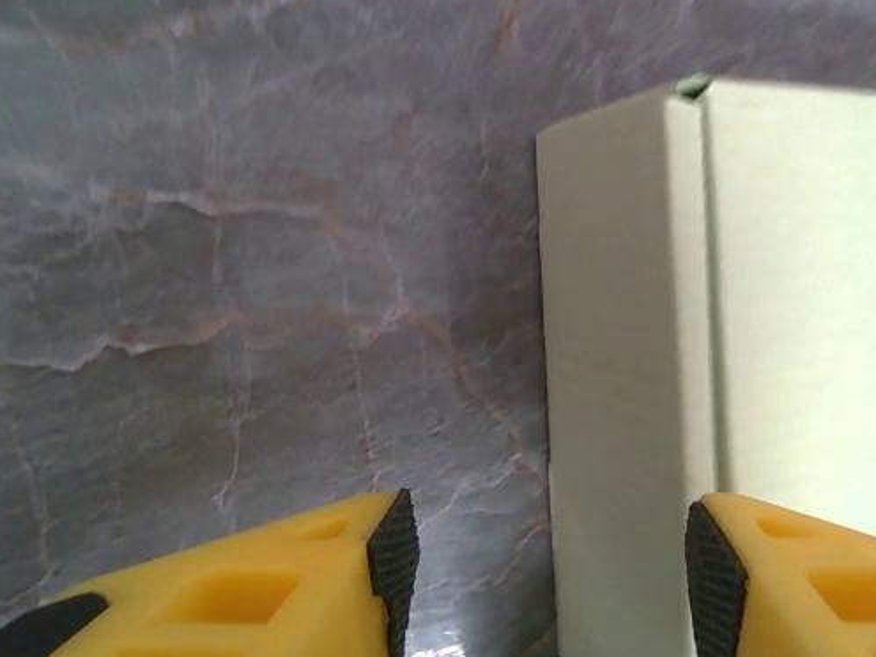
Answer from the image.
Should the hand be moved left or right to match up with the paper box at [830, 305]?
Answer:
right
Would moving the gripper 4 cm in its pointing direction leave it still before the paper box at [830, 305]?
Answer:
no
